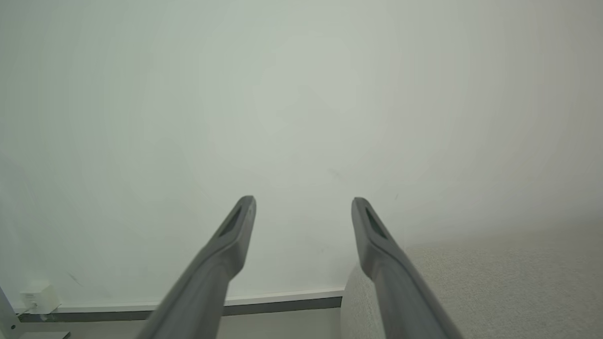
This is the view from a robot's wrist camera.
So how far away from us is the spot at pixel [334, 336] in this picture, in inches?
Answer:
25.6 inches
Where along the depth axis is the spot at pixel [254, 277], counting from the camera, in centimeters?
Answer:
75.0 centimeters
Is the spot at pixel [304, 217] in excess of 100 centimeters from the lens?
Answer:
no
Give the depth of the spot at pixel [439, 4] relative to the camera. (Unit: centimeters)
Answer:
55.7 centimeters
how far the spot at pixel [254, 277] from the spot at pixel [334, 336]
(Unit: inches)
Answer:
11.6 inches
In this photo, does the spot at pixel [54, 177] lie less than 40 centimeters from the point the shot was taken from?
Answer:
no
